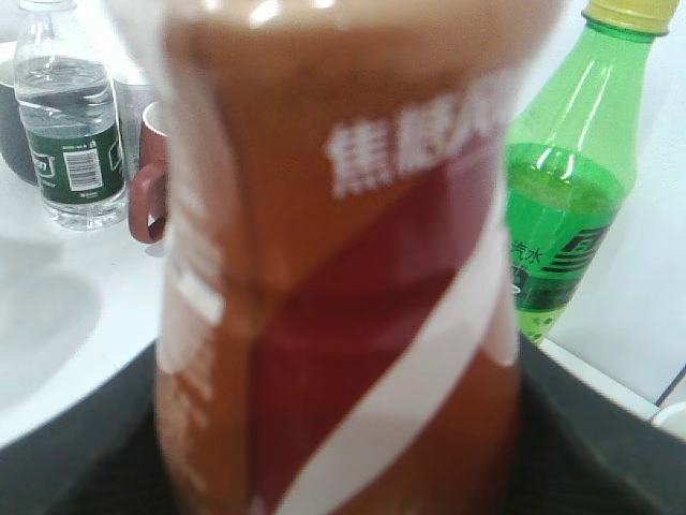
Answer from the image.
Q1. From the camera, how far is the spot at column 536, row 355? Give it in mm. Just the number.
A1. 94

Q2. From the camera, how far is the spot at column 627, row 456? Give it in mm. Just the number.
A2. 65

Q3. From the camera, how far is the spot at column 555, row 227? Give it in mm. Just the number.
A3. 201

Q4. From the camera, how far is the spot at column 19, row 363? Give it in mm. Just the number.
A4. 278

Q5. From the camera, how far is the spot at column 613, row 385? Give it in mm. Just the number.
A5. 322

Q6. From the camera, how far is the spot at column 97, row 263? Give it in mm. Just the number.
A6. 339

